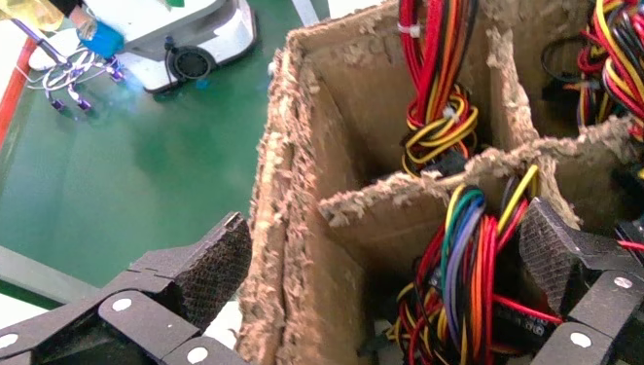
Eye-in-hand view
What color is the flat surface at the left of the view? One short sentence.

The flat surface at the left is green.

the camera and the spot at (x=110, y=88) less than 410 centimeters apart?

Yes.

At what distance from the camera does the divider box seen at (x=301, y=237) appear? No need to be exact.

The divider box seen at (x=301, y=237) is at a depth of 18 centimeters.

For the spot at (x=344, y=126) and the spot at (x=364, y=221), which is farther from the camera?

From the camera's viewpoint, the farther of the spot at (x=344, y=126) and the spot at (x=364, y=221) is the spot at (x=344, y=126).

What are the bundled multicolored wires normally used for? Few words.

Carrying electrical power or signals

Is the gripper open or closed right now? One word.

Open

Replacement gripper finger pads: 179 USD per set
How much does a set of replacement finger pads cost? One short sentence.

A set of replacement finger pads costs 179 USD.

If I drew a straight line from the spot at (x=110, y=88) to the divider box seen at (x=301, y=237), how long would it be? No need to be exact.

The spot at (x=110, y=88) and the divider box seen at (x=301, y=237) are 237 centimeters apart.

